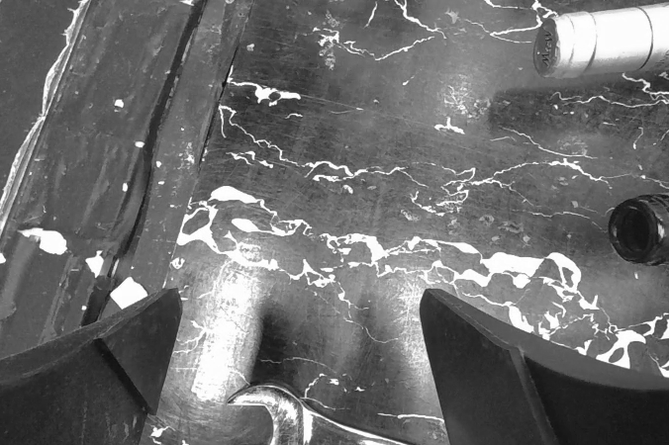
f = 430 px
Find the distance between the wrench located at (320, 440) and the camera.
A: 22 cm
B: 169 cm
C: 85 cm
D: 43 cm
A

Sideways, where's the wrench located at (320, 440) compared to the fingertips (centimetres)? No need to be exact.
right: 1 cm

